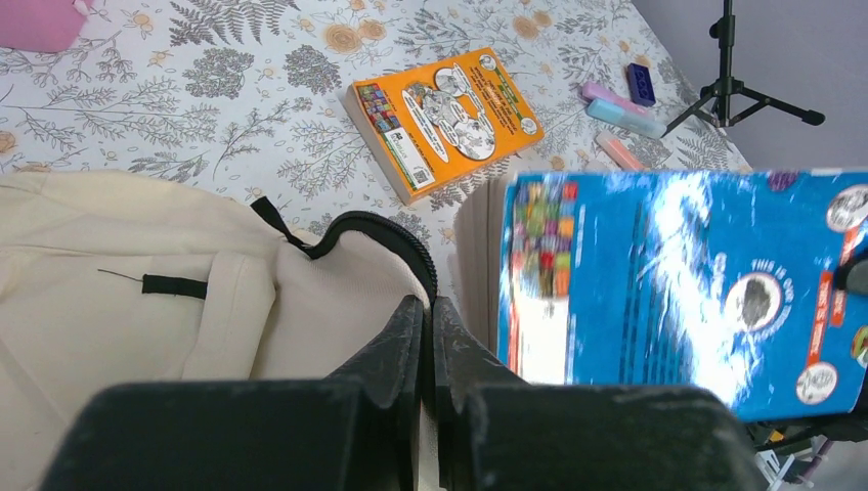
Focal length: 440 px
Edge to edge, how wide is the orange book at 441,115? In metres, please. 0.130 metres
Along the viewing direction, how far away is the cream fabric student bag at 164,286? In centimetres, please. 34.0 centimetres
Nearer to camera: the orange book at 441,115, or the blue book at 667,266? The blue book
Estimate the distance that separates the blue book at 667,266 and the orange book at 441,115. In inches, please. 13.0 inches
